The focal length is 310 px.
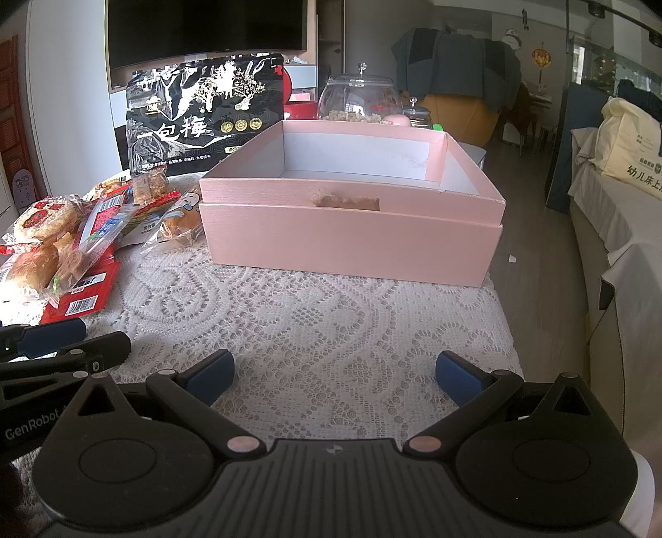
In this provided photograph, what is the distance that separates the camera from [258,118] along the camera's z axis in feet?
1.200

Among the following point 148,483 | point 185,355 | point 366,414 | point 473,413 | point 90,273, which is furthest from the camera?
point 90,273

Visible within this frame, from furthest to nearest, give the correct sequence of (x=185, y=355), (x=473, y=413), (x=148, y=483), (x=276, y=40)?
(x=276, y=40), (x=185, y=355), (x=473, y=413), (x=148, y=483)

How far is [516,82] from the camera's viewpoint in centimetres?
132.8

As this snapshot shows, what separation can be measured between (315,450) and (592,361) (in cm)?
99.2

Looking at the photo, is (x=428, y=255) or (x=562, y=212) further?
(x=562, y=212)

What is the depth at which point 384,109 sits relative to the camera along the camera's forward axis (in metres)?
0.857

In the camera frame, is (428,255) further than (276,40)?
No

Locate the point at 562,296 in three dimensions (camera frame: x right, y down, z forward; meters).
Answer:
(0.905, 0.068, 0.979)

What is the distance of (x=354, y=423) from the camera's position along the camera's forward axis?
0.127 meters

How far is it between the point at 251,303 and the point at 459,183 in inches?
8.23

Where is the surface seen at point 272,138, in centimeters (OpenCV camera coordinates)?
(-6.7, -15.4, 30.5)

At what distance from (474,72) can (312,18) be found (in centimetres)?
155.6

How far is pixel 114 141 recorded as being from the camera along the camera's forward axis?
1.194 metres

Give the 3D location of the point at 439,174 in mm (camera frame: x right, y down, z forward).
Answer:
(124, -124, 334)

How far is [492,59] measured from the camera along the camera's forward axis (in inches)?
48.15

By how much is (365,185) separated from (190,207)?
5.92 inches

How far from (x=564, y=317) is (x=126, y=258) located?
1.227 meters

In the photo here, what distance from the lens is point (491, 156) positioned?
2.579 m

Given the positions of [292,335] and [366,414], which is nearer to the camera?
[366,414]

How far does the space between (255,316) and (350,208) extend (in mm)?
85

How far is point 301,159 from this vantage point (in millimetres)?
353

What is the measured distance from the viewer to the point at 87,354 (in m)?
0.114
